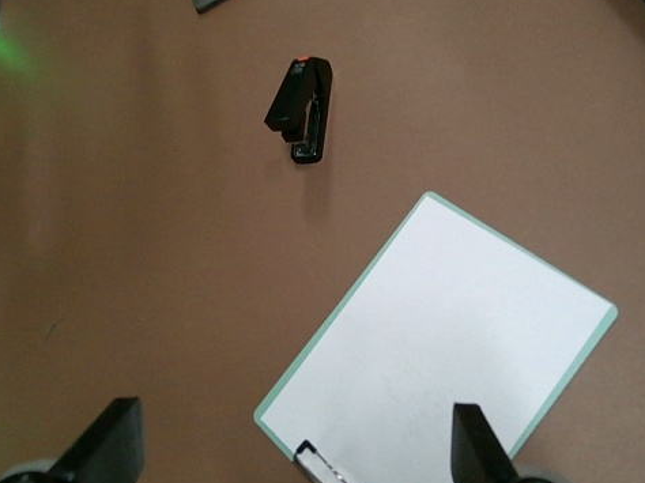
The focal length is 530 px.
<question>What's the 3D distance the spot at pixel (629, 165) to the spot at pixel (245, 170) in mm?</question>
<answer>439 mm.</answer>
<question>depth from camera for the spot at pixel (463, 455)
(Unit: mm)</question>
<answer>136 mm.</answer>
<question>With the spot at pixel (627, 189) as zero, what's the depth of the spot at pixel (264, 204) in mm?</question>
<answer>154 mm.</answer>
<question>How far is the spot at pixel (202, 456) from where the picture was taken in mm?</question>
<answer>578 mm.</answer>
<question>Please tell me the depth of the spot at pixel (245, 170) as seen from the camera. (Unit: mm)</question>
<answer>681 mm.</answer>
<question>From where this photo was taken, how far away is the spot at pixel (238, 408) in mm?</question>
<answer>579 mm.</answer>
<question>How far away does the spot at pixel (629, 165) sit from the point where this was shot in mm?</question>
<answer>506 mm.</answer>
